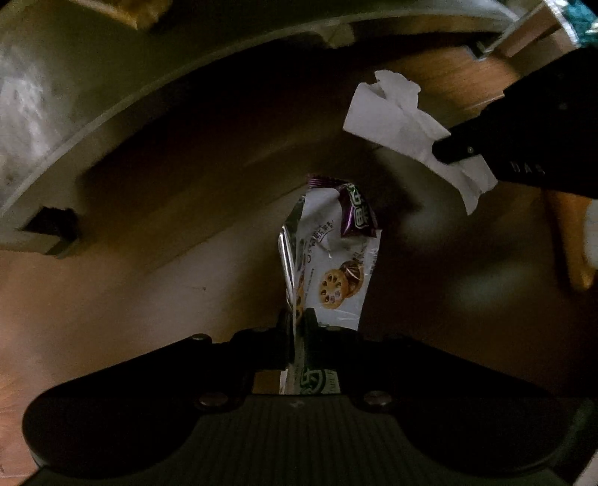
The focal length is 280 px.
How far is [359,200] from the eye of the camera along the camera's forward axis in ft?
0.462

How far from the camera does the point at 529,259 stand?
10.22 inches

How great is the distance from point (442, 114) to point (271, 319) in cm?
27.6

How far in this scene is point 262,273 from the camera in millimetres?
221

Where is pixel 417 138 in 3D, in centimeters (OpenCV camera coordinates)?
(8.2, -7.4, 16.6)

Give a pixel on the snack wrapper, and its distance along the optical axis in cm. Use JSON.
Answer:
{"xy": [336, 269], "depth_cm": 15.7}

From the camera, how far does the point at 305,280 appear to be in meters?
0.145

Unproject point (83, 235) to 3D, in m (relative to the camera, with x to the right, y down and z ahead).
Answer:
(-0.197, -0.012, 0.204)

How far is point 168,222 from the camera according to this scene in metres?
0.215

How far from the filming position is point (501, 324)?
0.247 m

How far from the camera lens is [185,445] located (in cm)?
4.3

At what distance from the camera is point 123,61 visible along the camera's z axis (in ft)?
0.373

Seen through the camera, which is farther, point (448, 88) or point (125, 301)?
point (448, 88)

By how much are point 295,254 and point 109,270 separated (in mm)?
180

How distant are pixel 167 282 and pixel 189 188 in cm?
8.0

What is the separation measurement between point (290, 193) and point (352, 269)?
96mm

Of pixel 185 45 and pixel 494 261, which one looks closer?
pixel 185 45

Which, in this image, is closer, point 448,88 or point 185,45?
point 185,45
